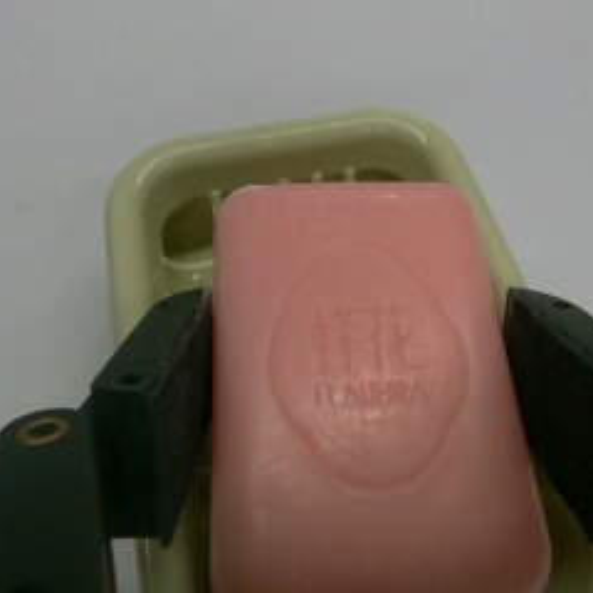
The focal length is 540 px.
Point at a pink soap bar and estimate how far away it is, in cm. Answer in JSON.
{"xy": [376, 492], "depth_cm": 7.0}
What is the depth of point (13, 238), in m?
0.151
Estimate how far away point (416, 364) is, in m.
0.076
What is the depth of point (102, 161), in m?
0.164
